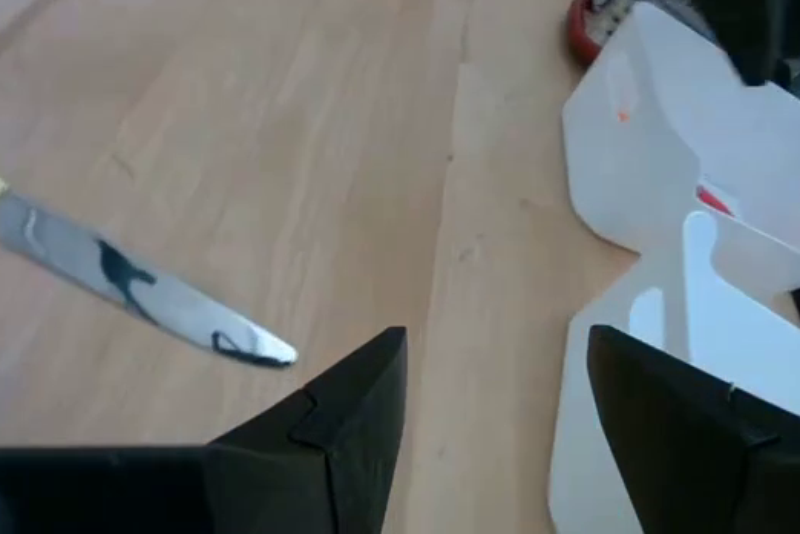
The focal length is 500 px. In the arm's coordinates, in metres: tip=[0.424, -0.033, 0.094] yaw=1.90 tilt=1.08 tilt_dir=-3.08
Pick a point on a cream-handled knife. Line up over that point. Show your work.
Cream-handled knife: pixel (42, 235)
Where the gripper would land: (357, 461)
Gap right in the image ≈ -0.120 m
Gap up in the image ≈ 0.055 m
Image right, in the arm's axes = (cos(yaw), sin(yaw)) = (cos(1.90), sin(1.90)) = (-0.323, 0.946)
Image up, in the arm's axes = (-sin(yaw), cos(yaw)) = (-0.946, -0.323)
Move = gap right · image right + gap up · image up = -0.120 · (-0.323, 0.946) + 0.055 · (-0.946, -0.323) = (-0.013, -0.131) m
Goal = tip + move = (0.424, -0.033) + (-0.013, -0.131) = (0.411, -0.164) m
Distance to move = √((-0.013)² + (-0.131)²) = 0.132 m
Lined up already (within 0.02 m)? 0.132 ≥ 0.02, so no
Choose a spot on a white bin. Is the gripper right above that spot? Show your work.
White bin: pixel (668, 151)
Where the gripper would land: (357, 461)
Gap right in the image ≈ 0.115 m
Gap up in the image ≈ 0.141 m
Image right, in the arm's axes = (cos(yaw), sin(yaw)) = (cos(1.90), sin(1.90)) = (-0.323, 0.946)
Image up, in the arm's axes = (-sin(yaw), cos(yaw)) = (-0.946, -0.323)
Move = gap right · image right + gap up · image up = 0.115 · (-0.323, 0.946) + 0.141 · (-0.946, -0.323) = (-0.171, 0.063) m
Goal = tip + move = (0.424, -0.033) + (-0.171, 0.063) = (0.253, 0.030) m
Distance to move = √((-0.171)² + 0.063²) = 0.182 m
Lined up (within 0.02 m)? 0.182 ≥ 0.02, so no
